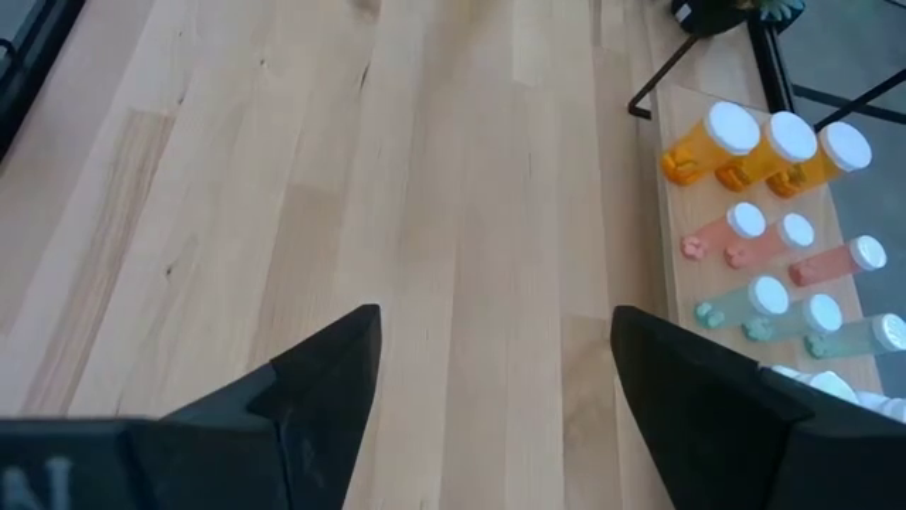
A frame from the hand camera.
Depth aside, aligning with the white cap at (x=731, y=126) needs a move of 0.211 metres right and 0.023 metres up.
Along the tool axis, the white cap at (x=731, y=126) sits beyond the tool tip by 0.280 metres.
Compared with the fingertips, the pink bottle at (x=738, y=225) sits off to the side by 0.199 metres right.
The axial distance from the jaws to the pink bottle at (x=738, y=225) is 0.227 metres.
